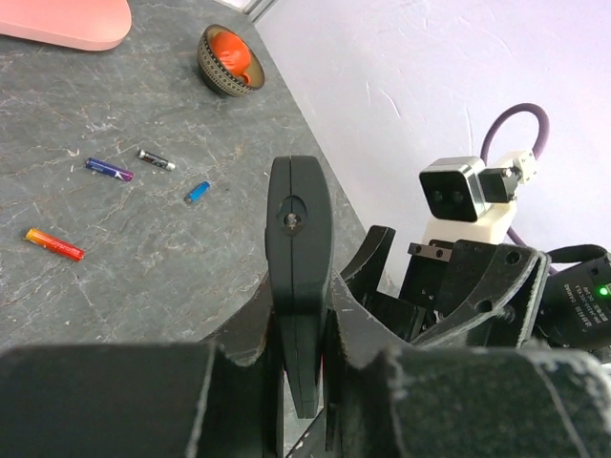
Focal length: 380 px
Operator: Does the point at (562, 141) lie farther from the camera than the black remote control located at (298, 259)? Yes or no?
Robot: yes
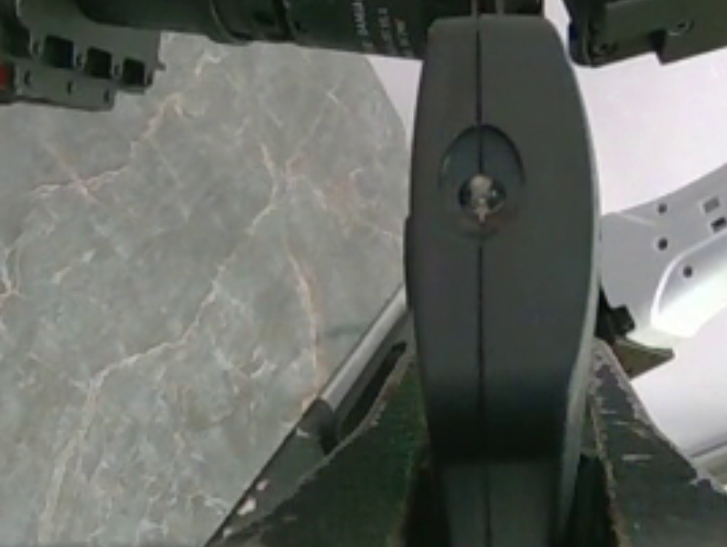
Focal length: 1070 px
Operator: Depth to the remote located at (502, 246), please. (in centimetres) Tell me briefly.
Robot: Its depth is about 8 cm.
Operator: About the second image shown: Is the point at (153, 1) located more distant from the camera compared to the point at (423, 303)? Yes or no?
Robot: yes
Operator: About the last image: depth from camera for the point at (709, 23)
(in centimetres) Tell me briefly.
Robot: Somewhere near 25 cm.
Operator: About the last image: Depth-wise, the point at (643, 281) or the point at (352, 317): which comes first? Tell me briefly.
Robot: Going with the point at (643, 281).
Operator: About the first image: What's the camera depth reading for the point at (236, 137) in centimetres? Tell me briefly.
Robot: Maybe 58 cm.
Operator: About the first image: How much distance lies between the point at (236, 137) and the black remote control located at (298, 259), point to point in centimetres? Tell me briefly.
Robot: 54 cm or so.
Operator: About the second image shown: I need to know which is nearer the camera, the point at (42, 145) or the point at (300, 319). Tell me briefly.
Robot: Closer: the point at (42, 145)
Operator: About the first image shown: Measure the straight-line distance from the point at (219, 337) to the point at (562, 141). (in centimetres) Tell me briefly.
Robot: Somewhere around 73 cm.
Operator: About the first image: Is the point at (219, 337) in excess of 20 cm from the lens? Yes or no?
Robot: no
